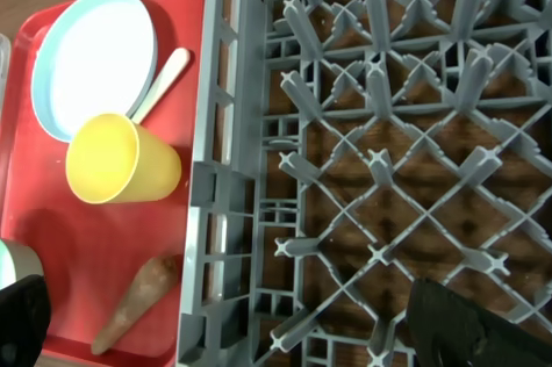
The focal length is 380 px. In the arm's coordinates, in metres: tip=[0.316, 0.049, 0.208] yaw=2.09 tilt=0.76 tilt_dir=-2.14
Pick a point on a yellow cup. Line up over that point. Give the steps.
Yellow cup: pixel (122, 163)
Where the gripper would land: (344, 261)
Error right in the picture ≈ -0.187 m
Error up in the picture ≈ 0.084 m
Picture right, in the arm's axes = (cos(yaw), sin(yaw)) = (cos(2.09), sin(2.09)) = (-0.496, 0.868)
Picture up, in the arm's axes = (-sin(yaw), cos(yaw)) = (-0.868, -0.496)
Move = error right × picture right + error up × picture up = -0.187 × (-0.496, 0.868) + 0.084 × (-0.868, -0.496) = (0.020, -0.204) m
New position = tip + move = (0.316, 0.049) + (0.020, -0.204) = (0.336, -0.155) m
Distance to move = √(0.020² + (-0.204)²) = 0.205 m
Lined up before the move (within 0.02 m)? 0.205 ≥ 0.02, so no
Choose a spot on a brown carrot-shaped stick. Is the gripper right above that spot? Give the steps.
Brown carrot-shaped stick: pixel (156, 279)
Where the gripper would land: (344, 261)
Error right in the picture ≈ -0.154 m
Error up in the picture ≈ -0.018 m
Picture right, in the arm's axes = (cos(yaw), sin(yaw)) = (cos(2.09), sin(2.09)) = (-0.496, 0.868)
Picture up, in the arm's axes = (-sin(yaw), cos(yaw)) = (-0.868, -0.496)
Move = error right × picture right + error up × picture up = -0.154 × (-0.496, 0.868) + (-0.018) × (-0.868, -0.496) = (0.092, -0.125) m
New position = tip + move = (0.316, 0.049) + (0.092, -0.125) = (0.408, -0.076) m
Distance to move = √(0.092² + (-0.125)²) = 0.155 m
Lined up (within 0.02 m)? 0.155 ≥ 0.02, so no
